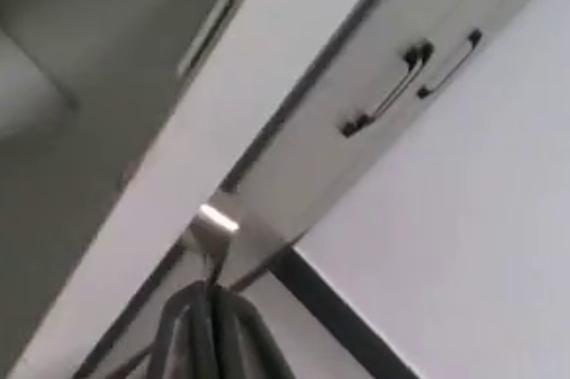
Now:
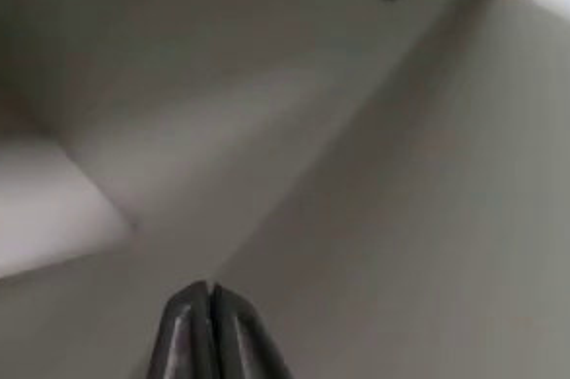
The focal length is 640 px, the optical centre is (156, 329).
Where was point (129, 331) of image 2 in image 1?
[77, 211]
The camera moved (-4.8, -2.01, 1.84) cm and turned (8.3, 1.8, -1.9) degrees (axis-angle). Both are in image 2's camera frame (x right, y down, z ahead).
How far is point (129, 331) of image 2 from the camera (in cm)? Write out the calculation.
In image 1: (77, 211)
Lens distortion: small
Without the rotation = (77, 211) rotated by (-8.3, -1.8, 1.9) degrees = (60, 302)
Disparity in x = 60 - 129 = -69 px
Pixels from centre = 60 - 156 = -96 px
Depth = (focal length * move right - pixels from centre * move ahead) / disparity = (640 * (-4.8) - (-96) * 1.84) / (-69) = (-3072 - (-176.64)) / (-69) = -2895.36 / (-69) = 42.0 cm
